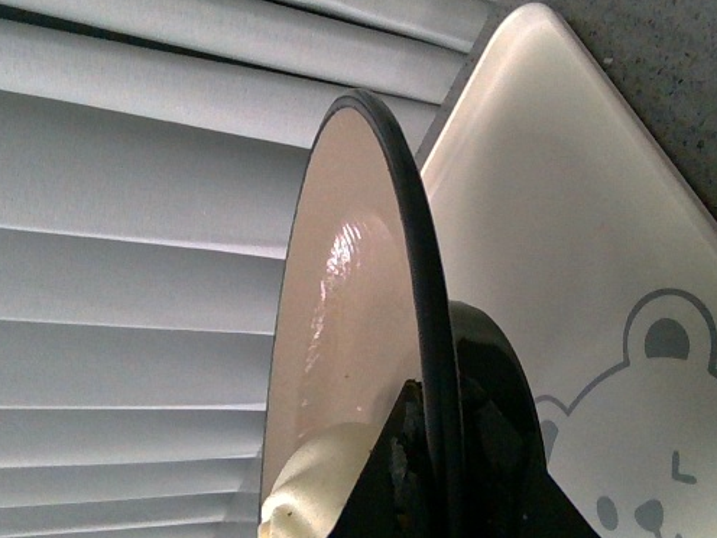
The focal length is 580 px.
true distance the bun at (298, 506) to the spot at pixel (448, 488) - 9.6 cm.
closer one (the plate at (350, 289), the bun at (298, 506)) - The bun.
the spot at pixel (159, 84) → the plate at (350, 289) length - 18.7 cm.
